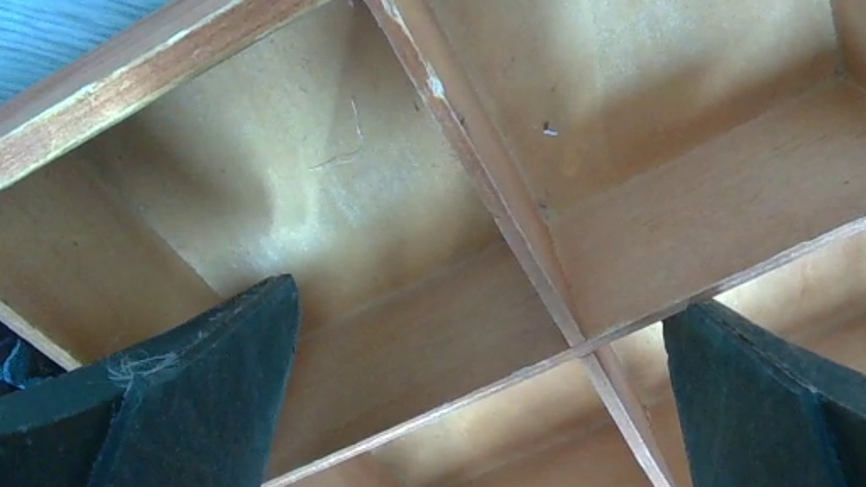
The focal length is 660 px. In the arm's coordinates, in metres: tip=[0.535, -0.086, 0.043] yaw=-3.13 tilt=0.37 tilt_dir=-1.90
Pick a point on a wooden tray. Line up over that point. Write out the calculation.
Wooden tray: pixel (504, 202)
Where the gripper would land: (477, 294)
Error right in the image ≈ 0.002 m
Error up in the image ≈ 0.036 m
Image right, in the arm's axes = (cos(yaw), sin(yaw)) = (cos(-3.13), sin(-3.13)) = (-1.000, -0.012)
Image up, in the arm's axes = (-sin(yaw), cos(yaw)) = (0.012, -1.000)
Move = error right × image right + error up × image up = 0.002 × (-1.000, -0.012) + 0.036 × (0.012, -1.000) = (-0.002, -0.036) m
Goal = tip + move = (0.535, -0.086) + (-0.002, -0.036) = (0.533, -0.122) m
Length of the move = √((-0.002)² + (-0.036)²) = 0.036 m
Lined up before the move (within 0.02 m)? 0.036 ≥ 0.02, so no
